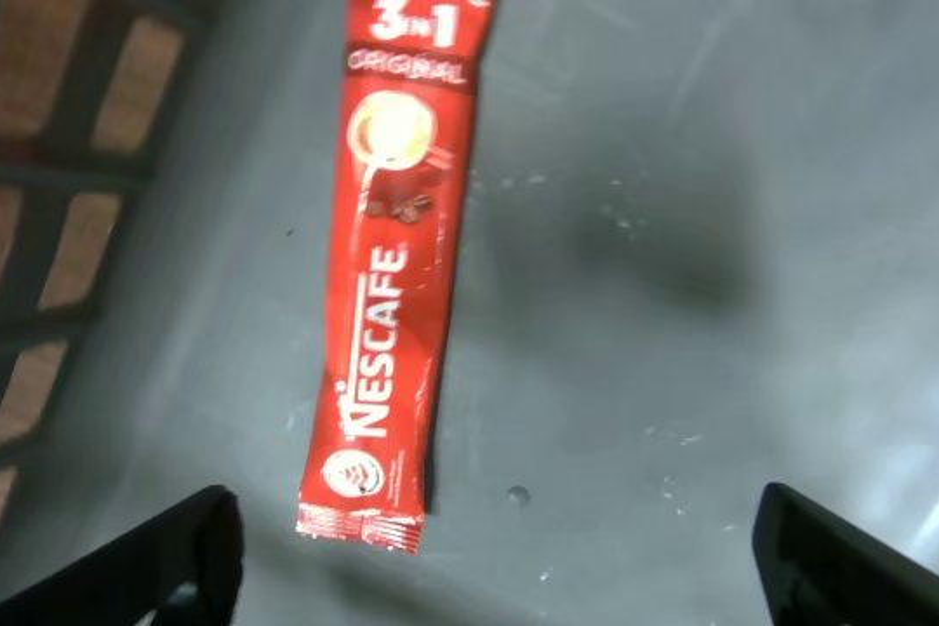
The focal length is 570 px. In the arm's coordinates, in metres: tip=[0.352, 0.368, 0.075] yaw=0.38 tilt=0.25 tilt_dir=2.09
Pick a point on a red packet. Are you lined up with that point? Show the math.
Red packet: at (414, 37)
Going straight down, the gripper lands at: (502, 397)
Error right in the picture ≈ -0.020 m
Error up in the picture ≈ 0.085 m
Picture right, in the arm's axes = (cos(yaw), sin(yaw)) = (cos(0.38), sin(0.38)) = (0.929, 0.371)
Picture up, in the arm's axes = (-sin(yaw), cos(yaw)) = (-0.371, 0.929)
Move = error right × picture right + error up × picture up = -0.020 × (0.929, 0.371) + 0.085 × (-0.371, 0.929) = (-0.050, 0.072) m
Target = tip + move = (0.352, 0.368) + (-0.050, 0.072) = (0.302, 0.440) m
Length of the move = √((-0.050)² + 0.072²) = 0.088 m
Lined up (within 0.02 m)? 0.088 ≥ 0.02, so no
